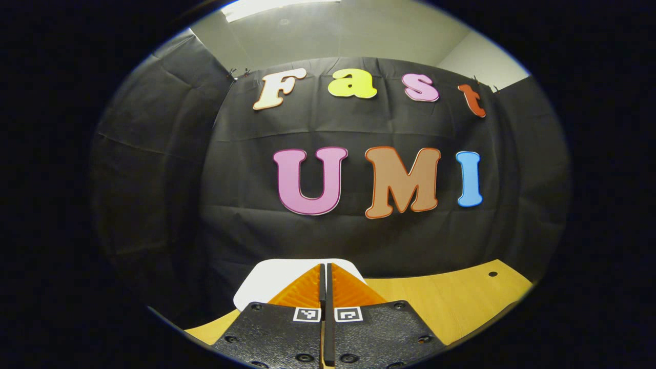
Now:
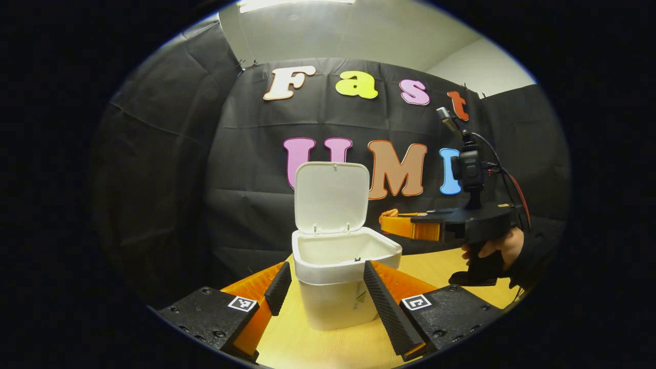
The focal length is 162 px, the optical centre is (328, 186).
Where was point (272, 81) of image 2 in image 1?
[262, 89]
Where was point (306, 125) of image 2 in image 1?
[296, 135]
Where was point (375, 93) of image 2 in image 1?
[374, 91]
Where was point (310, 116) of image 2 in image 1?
[300, 123]
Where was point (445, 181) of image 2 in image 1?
[464, 191]
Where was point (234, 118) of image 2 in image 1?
[226, 131]
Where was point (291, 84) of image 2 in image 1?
[280, 90]
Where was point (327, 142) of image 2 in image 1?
[319, 153]
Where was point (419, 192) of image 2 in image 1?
[433, 206]
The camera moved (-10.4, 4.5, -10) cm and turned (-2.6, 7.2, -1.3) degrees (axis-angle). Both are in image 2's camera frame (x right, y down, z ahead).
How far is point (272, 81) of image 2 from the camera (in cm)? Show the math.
In image 1: (262, 89)
Lens distortion: too large to triangulate
Depth by eye ≈ 70.4 cm
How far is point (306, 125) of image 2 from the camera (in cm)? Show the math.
In image 1: (296, 135)
Lens distortion: too large to triangulate
Depth by eye ≈ 71.0 cm
